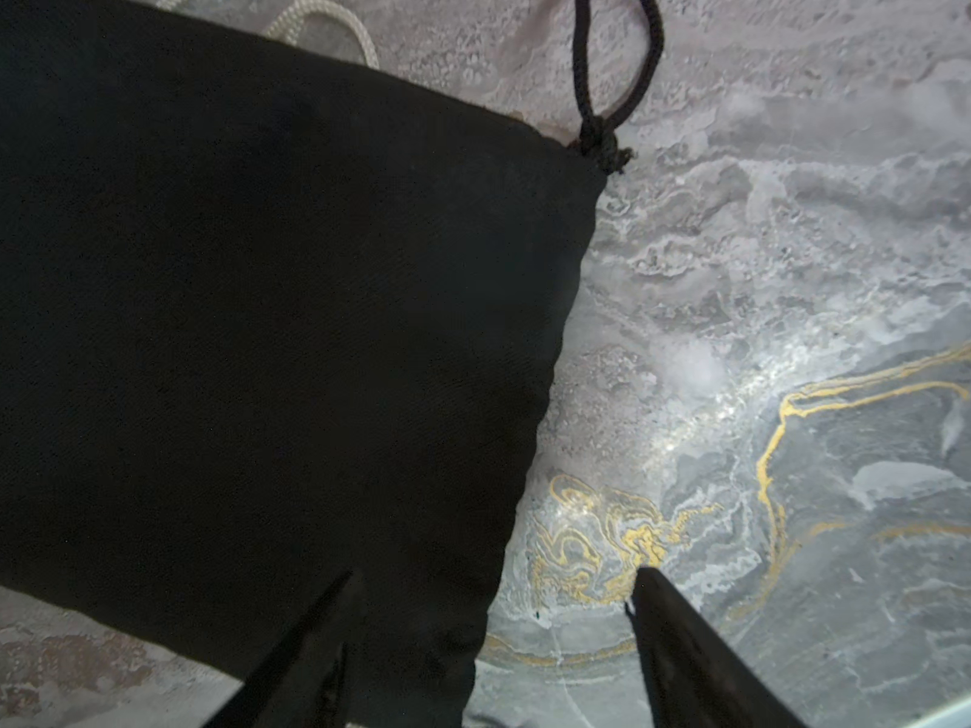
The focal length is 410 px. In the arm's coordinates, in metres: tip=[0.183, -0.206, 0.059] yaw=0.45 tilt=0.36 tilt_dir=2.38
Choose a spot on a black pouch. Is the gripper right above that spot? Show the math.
Black pouch: at (237, 315)
Where the gripper would land: (516, 504)
Error right in the picture ≈ -0.083 m
Error up in the picture ≈ 0.058 m
Picture right, in the arm's axes = (cos(yaw), sin(yaw)) = (cos(0.45), sin(0.45)) = (0.900, 0.435)
Picture up, in the arm's axes = (-sin(yaw), cos(yaw)) = (-0.435, 0.900)
Move = error right × picture right + error up × picture up = -0.083 × (0.900, 0.435) + 0.058 × (-0.435, 0.900) = (-0.100, 0.016) m
Goal = tip + move = (0.183, -0.206) + (-0.100, 0.016) = (0.083, -0.190) m
Distance to move = √((-0.100)² + 0.016²) = 0.101 m
Lined up (within 0.02 m)? 0.101 ≥ 0.02, so no
